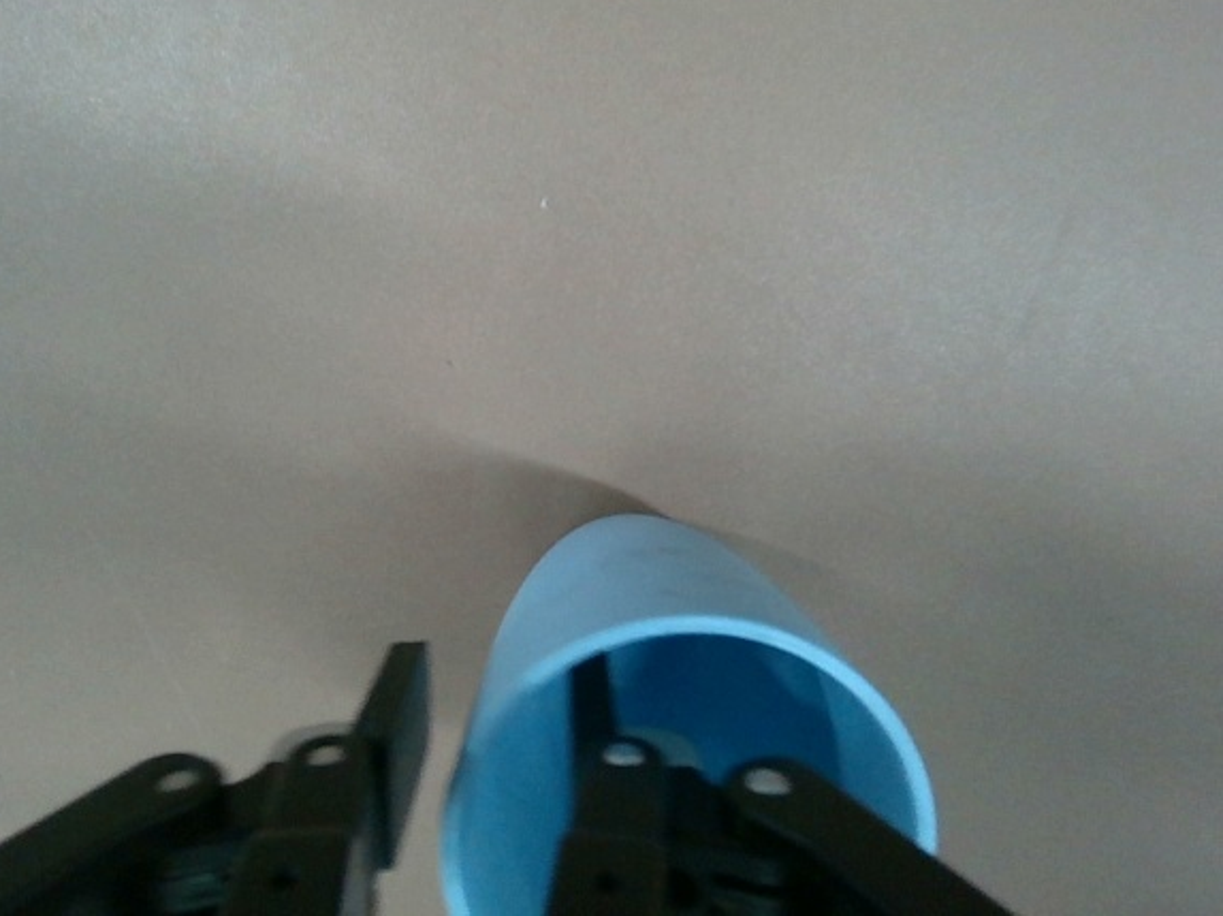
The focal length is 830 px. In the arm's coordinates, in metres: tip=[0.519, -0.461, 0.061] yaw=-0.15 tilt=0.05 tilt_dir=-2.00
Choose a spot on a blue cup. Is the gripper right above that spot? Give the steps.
Blue cup: at (594, 628)
Where the gripper would land: (494, 725)
Offset right in the picture ≈ 0.019 m
Offset up in the picture ≈ 0.036 m
Picture right, in the arm's axes = (cos(yaw), sin(yaw)) = (cos(-0.15), sin(-0.15)) = (0.989, -0.149)
Picture up, in the arm's axes = (-sin(yaw), cos(yaw)) = (0.149, 0.989)
Move = offset right × picture right + offset up × picture up = 0.019 × (0.989, -0.149) + 0.036 × (0.149, 0.989) = (0.024, 0.033) m
New position = tip + move = (0.519, -0.461) + (0.024, 0.033) = (0.543, -0.428) m
Length of the move = √(0.024² + 0.033²) = 0.041 m
Lined up (within 0.02 m)? 0.041 ≥ 0.02, so no
